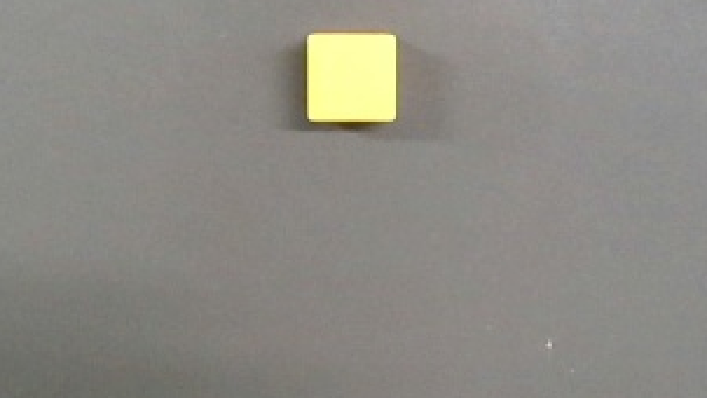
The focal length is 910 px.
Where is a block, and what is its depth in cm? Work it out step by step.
Location: (352, 76)
Endpoints: (305, 79), (399, 79)
Span in the image = 399 - 305 = 94 px
Actual span: about 5.4 cm
Depth = focal length * actual span / span in the image = 910 * 5.4 / 94 = 52.3 cm
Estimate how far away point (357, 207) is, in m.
0.579
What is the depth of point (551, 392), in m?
0.595
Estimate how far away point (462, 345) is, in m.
0.591
